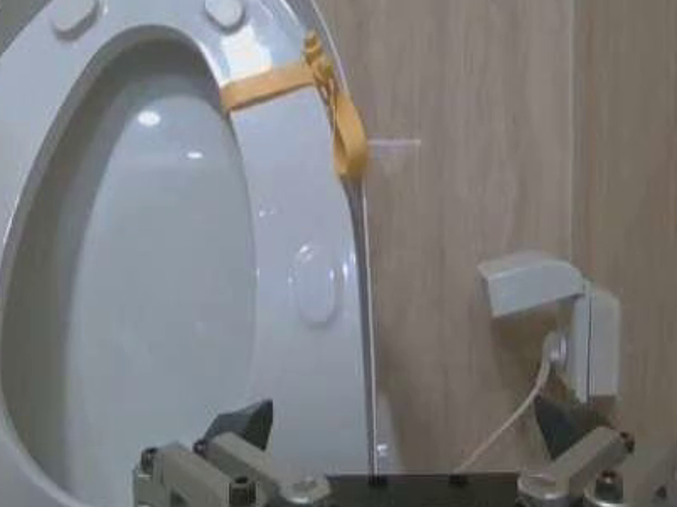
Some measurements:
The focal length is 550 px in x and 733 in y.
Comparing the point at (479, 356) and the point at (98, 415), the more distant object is the point at (479, 356).
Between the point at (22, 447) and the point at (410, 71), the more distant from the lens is the point at (410, 71).
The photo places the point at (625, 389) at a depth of 58 cm.
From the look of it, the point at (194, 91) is 51 cm from the camera.
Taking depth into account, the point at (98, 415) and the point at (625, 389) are 54 cm apart.
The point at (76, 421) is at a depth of 48 cm.
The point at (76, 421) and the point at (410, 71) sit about 49 cm from each other.
